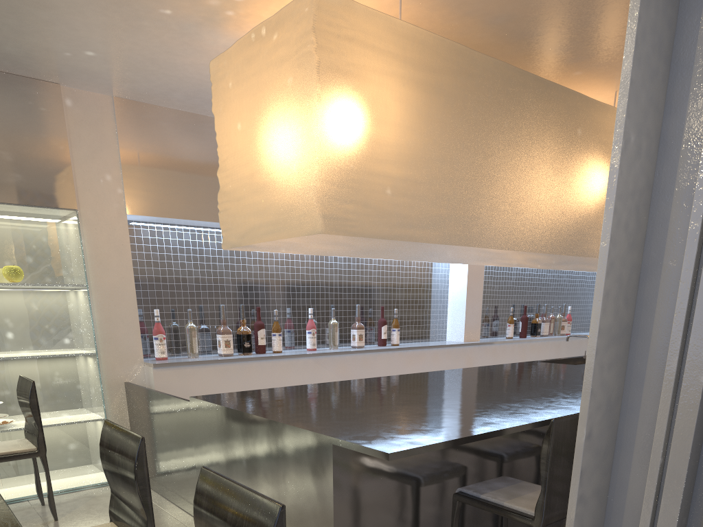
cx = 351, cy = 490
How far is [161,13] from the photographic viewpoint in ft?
4.11

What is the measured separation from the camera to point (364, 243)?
176cm

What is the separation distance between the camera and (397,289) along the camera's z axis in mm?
2802

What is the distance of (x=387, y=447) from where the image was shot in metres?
0.99

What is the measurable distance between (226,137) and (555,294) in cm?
282

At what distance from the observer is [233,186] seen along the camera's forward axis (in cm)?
138

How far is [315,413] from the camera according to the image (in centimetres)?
131

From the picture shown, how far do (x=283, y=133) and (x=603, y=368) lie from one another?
96 centimetres

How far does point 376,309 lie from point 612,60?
4.57 ft

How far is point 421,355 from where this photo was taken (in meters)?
2.72

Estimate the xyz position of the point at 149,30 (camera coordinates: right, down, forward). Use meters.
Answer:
(-0.48, -1.08, 1.33)

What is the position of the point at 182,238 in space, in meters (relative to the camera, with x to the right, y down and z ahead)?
(-0.63, -0.94, 2.10)

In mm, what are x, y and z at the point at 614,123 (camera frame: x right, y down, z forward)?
(786, -1101, 1692)

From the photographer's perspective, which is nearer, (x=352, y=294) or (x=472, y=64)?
(x=472, y=64)

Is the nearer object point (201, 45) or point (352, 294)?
point (201, 45)

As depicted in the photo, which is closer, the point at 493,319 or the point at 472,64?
the point at 472,64

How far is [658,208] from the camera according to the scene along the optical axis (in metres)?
0.57

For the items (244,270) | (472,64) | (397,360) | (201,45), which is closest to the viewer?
(472,64)

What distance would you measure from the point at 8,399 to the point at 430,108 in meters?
1.45

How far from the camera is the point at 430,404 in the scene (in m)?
1.42

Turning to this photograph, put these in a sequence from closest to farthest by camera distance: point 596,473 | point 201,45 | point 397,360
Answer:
point 596,473 → point 201,45 → point 397,360

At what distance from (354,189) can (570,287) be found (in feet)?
9.80

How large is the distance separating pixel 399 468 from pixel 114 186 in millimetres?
1403
